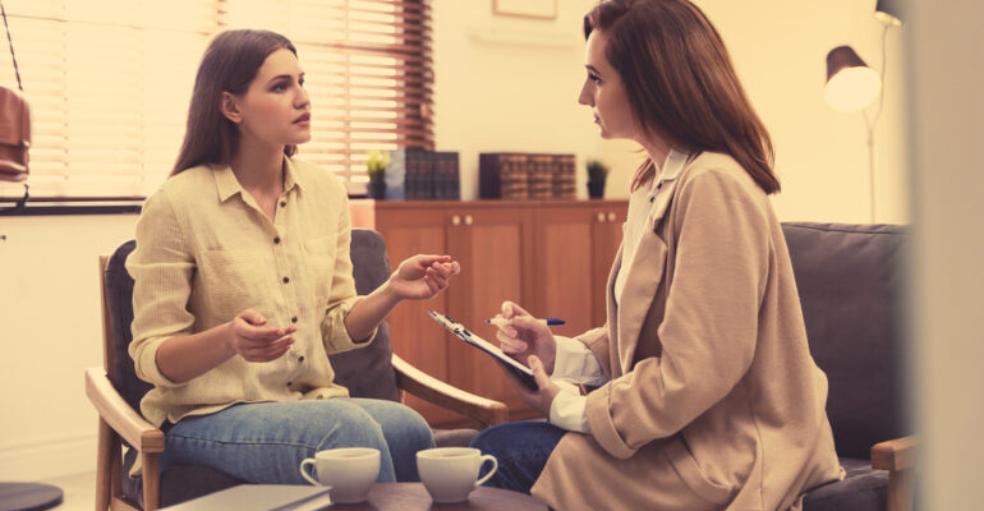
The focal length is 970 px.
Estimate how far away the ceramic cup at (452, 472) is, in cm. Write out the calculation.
Edge pixels: (416, 468), (498, 468)
Physical span ≈ 11.7 cm
Span in the image = 498 − 416 = 82 px
Distance = focal length × physical span ÷ span in the image = 970 × 11.7 ÷ 82 = 138.4 cm
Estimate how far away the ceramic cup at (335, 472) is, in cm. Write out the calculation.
Edge pixels: (299, 469), (379, 469)
Physical span ≈ 11.7 cm
Span in the image = 379 − 299 = 80 px
Distance = focal length × physical span ÷ span in the image = 970 × 11.7 ÷ 80 = 141.9 cm
